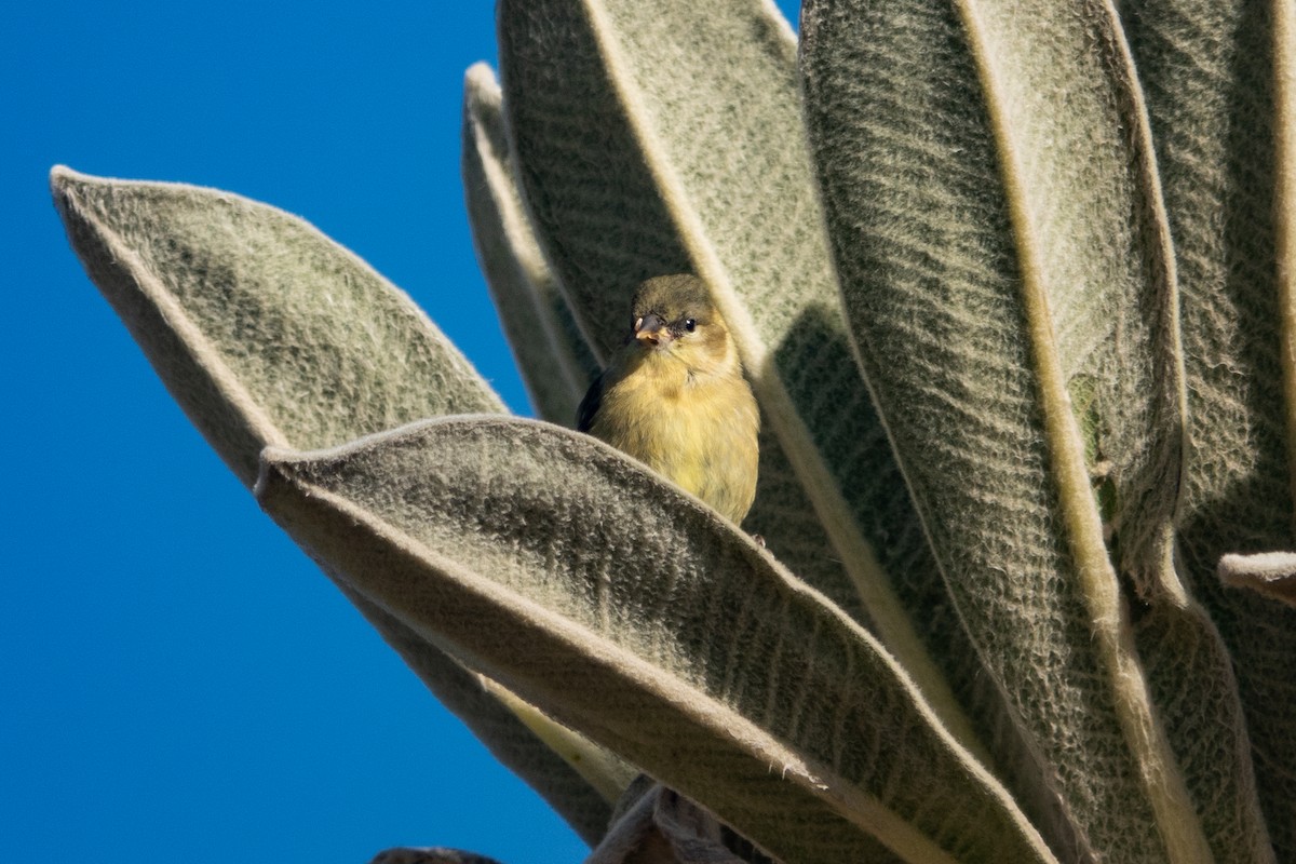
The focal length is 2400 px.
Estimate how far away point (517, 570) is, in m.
0.499
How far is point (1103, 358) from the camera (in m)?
0.558
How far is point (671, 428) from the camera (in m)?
0.783
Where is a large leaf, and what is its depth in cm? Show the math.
Position in the image: (294, 375)
Endpoints: (61, 167), (610, 810)
Apparent size = √((610 - 61)² + (810 - 167)²) = 845 px
Actual size ≈ 22.0 cm
Distance = focal length · actual size / apparent size = 2400 · 22.0 / 845 = 62.5 cm
